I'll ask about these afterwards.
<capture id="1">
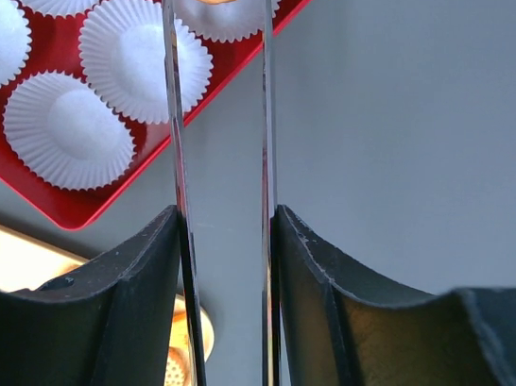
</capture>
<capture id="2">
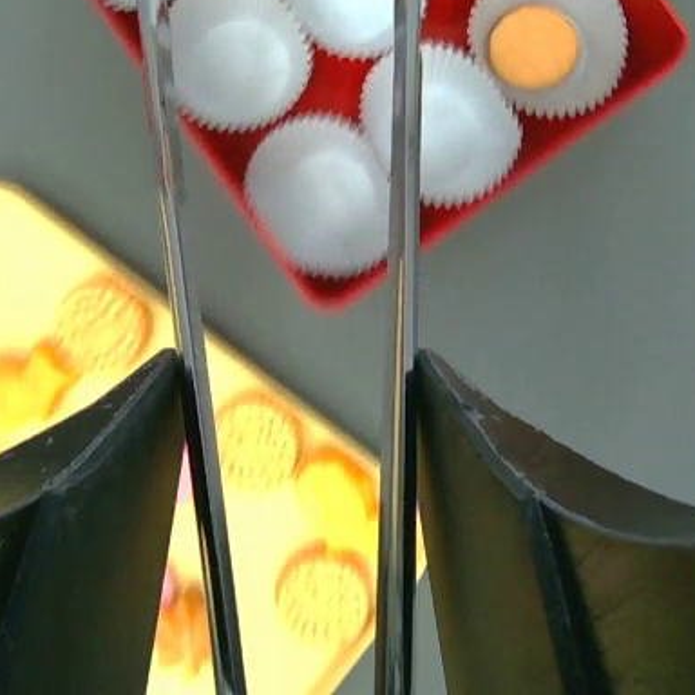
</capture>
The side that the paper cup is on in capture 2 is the left.
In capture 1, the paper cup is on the left.
